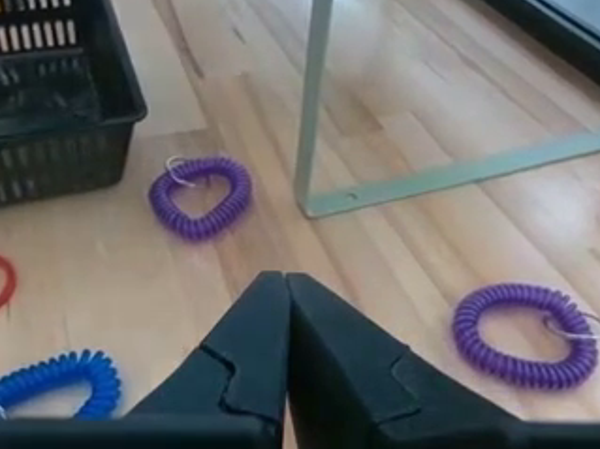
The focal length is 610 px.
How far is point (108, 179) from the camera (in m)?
0.30
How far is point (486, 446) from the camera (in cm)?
3.8
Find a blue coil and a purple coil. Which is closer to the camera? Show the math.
Blue coil: at (87, 367), depth: about 22.5 cm
Purple coil: at (205, 226), depth: about 28.4 cm
Compare the depths: 22.5 < 28.4
Closer to the camera: blue coil
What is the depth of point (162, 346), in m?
0.24
